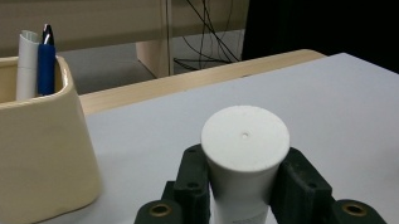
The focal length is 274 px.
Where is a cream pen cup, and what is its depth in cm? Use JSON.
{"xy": [19, 153], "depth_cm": 17.8}
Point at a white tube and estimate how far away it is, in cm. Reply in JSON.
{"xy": [243, 172], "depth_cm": 8.2}
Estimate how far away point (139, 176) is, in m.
0.278
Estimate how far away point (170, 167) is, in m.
0.294
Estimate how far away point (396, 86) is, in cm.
50.0
